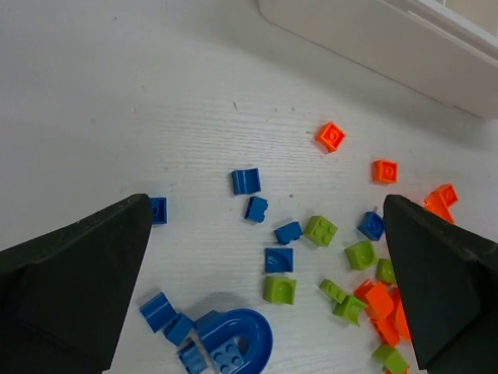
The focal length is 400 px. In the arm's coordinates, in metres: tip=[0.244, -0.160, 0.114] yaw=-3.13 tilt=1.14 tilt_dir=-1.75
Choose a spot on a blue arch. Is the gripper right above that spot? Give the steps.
Blue arch: at (255, 329)
Going straight down, the gripper lands at: (210, 221)
Offset right in the picture ≈ 0.027 m
Offset up in the picture ≈ -0.065 m
Picture right, in the arm's axes = (cos(yaw), sin(yaw)) = (cos(-3.13), sin(-3.13)) = (-1.000, -0.012)
Picture up, in the arm's axes = (-sin(yaw), cos(yaw)) = (0.012, -1.000)
Move = offset right × picture right + offset up × picture up = 0.027 × (-1.000, -0.012) + (-0.065) × (0.012, -1.000) = (-0.028, 0.065) m
New position = tip + move = (0.244, -0.160) + (-0.028, 0.065) = (0.216, -0.095) m
Distance to move = √((-0.028)² + 0.065²) = 0.071 m
Lined up (within 0.02 m)? 0.071 ≥ 0.02, so no
